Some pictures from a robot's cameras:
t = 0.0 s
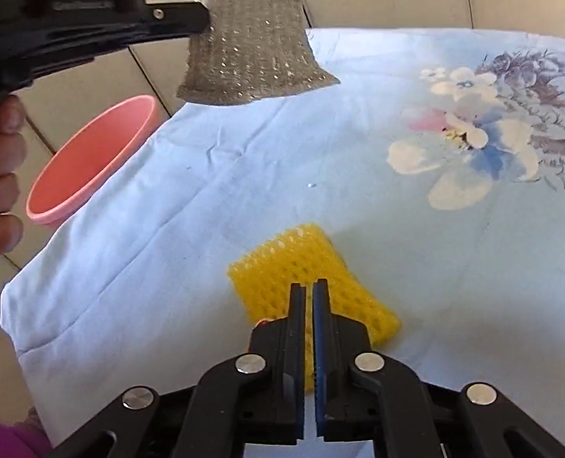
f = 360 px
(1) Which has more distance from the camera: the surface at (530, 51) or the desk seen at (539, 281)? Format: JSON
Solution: {"value": "surface at (530, 51)"}
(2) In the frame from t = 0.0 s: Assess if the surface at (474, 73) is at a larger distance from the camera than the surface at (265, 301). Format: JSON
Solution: {"value": true}
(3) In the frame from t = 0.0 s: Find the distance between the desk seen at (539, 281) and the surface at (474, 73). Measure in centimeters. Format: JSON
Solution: {"value_cm": 18.5}
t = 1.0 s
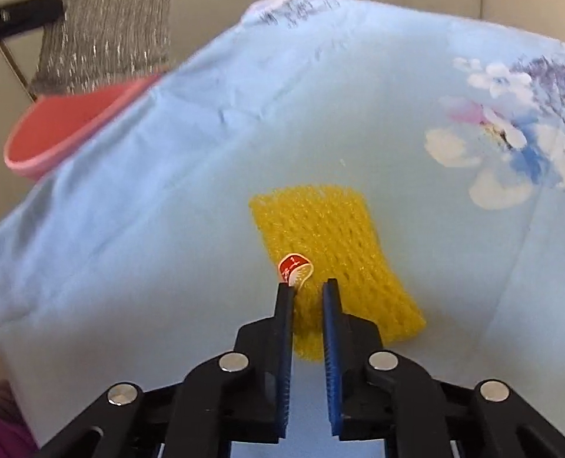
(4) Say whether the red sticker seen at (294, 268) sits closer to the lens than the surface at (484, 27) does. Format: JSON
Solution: {"value": true}
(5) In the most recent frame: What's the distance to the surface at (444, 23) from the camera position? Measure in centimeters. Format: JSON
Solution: {"value_cm": 26.4}
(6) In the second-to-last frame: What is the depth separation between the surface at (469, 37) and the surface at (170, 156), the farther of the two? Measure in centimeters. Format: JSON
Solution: {"value_cm": 7.0}
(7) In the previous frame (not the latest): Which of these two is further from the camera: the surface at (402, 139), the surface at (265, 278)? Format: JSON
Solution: {"value": "surface at (402, 139)"}
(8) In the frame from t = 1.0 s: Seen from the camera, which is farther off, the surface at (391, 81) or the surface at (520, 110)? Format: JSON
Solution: {"value": "surface at (391, 81)"}
